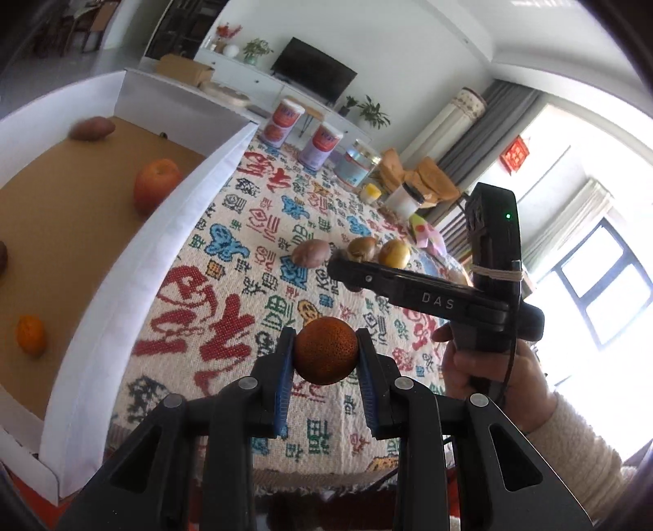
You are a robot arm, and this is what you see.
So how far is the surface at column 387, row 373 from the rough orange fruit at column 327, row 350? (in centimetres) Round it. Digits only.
3
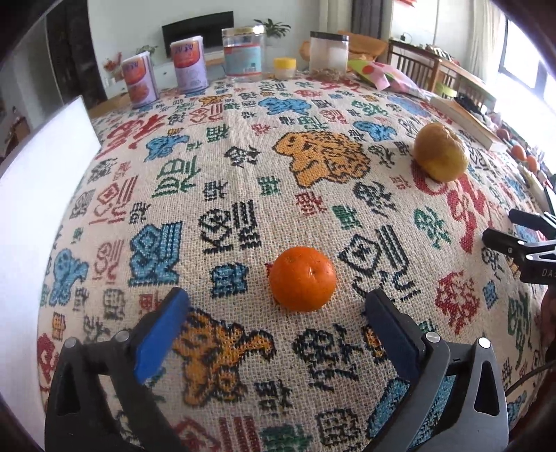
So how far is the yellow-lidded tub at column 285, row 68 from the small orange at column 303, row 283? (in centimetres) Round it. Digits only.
43
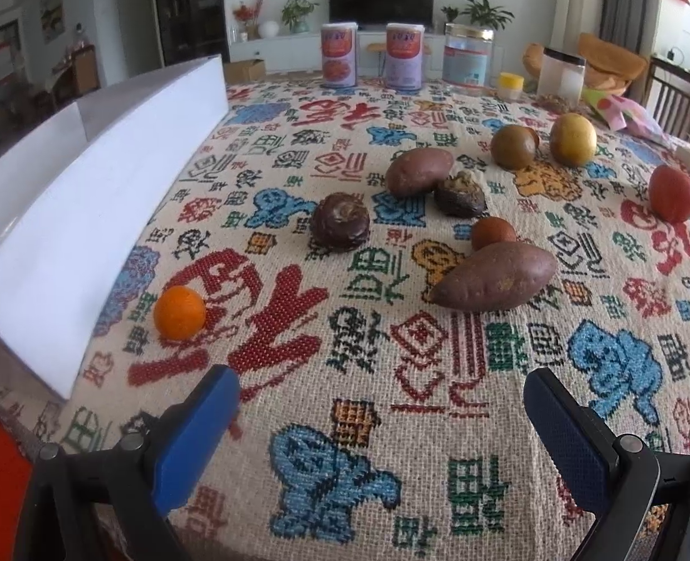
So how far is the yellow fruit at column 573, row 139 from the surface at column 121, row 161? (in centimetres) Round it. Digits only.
43
